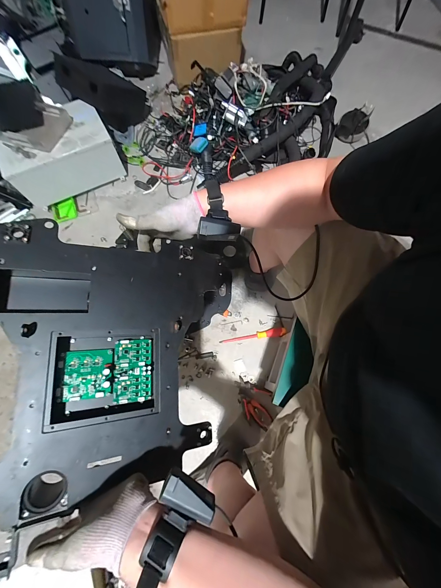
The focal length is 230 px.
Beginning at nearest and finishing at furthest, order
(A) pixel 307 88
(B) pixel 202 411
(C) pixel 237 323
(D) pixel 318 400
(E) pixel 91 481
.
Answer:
(E) pixel 91 481
(D) pixel 318 400
(B) pixel 202 411
(C) pixel 237 323
(A) pixel 307 88

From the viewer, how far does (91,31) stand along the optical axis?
1109 millimetres

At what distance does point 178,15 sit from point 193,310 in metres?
1.404

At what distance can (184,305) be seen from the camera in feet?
1.562

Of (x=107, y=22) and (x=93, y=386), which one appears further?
(x=107, y=22)

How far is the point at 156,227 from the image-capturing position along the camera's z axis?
38.9cm

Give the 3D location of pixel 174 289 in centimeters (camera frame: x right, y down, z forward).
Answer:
(-9.5, -0.9, 47.8)

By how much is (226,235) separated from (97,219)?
3.032ft

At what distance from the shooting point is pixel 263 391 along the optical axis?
81.8 centimetres

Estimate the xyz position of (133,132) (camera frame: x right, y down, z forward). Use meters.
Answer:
(-0.455, -0.843, 1.206)

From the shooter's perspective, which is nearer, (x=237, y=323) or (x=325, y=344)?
(x=325, y=344)

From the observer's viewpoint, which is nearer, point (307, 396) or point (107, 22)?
point (307, 396)

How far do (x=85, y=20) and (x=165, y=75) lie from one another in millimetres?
419

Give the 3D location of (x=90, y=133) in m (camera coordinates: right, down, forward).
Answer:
(-0.530, -0.657, 0.942)

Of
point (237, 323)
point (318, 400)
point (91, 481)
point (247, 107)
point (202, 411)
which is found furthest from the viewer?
point (247, 107)

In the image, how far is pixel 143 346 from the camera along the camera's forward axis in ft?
1.472

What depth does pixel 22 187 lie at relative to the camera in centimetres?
94.0

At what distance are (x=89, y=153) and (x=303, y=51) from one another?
1.589 meters

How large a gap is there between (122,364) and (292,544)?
0.360 meters

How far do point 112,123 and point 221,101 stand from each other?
1.766ft

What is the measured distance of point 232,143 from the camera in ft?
3.533

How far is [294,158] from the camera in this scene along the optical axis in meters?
1.083

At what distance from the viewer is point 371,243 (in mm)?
372
